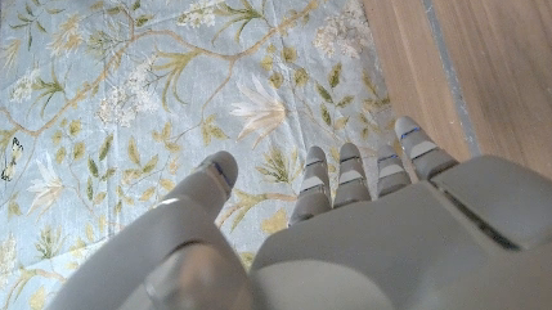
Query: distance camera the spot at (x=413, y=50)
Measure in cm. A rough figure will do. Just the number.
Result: 31
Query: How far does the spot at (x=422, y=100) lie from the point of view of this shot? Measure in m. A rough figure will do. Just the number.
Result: 0.32
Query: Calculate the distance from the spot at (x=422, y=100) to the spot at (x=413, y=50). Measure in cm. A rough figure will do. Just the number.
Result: 5
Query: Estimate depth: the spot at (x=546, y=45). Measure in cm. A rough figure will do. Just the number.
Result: 13
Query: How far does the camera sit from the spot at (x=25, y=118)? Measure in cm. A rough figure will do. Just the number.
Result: 67
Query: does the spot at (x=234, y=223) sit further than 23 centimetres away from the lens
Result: yes
